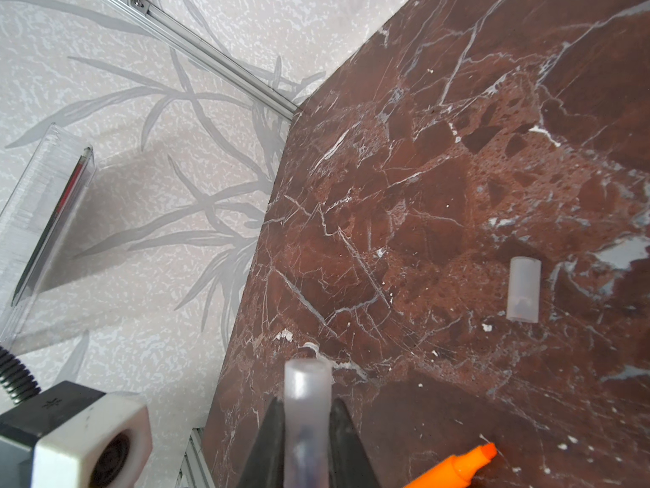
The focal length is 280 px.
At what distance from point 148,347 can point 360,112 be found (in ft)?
1.841

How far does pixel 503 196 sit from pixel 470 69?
14.1cm

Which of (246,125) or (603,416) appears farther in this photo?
(246,125)

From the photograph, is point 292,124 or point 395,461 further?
point 292,124

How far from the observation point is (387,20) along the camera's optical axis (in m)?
0.473

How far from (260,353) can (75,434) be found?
365 millimetres

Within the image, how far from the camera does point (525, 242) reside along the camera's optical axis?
20.0 cm

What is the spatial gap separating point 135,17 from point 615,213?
0.776 meters

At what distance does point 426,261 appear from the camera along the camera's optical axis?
0.838ft

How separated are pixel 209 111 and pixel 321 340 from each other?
0.554m

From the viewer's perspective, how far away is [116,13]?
0.539 metres

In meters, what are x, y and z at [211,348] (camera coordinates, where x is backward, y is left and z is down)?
(-0.607, 0.253, 0.216)

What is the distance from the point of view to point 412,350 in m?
0.238

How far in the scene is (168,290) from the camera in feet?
1.857

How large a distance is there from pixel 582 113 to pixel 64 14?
77.5 cm

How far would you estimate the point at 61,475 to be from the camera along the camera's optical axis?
0.286 ft

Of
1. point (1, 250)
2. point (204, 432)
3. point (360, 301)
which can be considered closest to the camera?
point (360, 301)

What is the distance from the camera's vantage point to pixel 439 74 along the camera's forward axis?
32.1 cm

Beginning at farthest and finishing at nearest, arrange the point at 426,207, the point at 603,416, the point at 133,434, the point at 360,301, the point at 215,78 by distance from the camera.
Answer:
the point at 215,78
the point at 360,301
the point at 426,207
the point at 603,416
the point at 133,434

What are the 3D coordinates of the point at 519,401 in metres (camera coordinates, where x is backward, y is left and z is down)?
(-0.174, -0.113, 0.086)

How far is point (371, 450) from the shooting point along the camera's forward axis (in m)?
0.237

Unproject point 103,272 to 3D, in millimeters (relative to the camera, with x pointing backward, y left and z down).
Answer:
(-505, 417, 50)

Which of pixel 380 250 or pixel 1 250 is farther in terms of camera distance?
pixel 1 250
